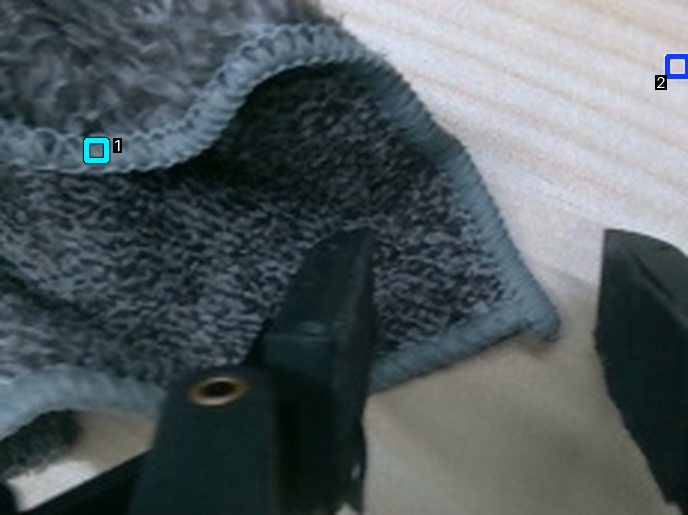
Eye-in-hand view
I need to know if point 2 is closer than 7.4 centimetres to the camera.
no
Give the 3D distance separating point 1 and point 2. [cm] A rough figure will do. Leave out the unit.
11
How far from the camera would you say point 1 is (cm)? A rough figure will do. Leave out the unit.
8
